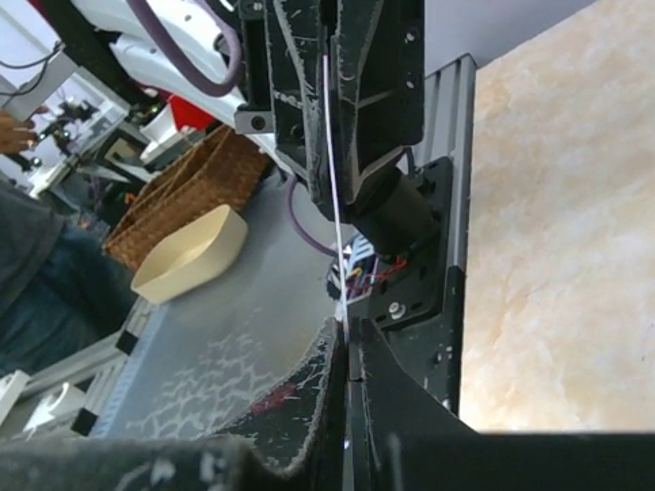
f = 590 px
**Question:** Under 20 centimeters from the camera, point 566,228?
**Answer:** no

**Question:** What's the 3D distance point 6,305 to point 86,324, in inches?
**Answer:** 5.7 inches

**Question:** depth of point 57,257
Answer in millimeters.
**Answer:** 1146 millimeters

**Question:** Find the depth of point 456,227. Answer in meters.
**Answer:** 0.501 meters

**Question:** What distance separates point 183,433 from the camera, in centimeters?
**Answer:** 57.6 centimeters

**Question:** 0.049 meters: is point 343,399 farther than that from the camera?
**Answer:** yes

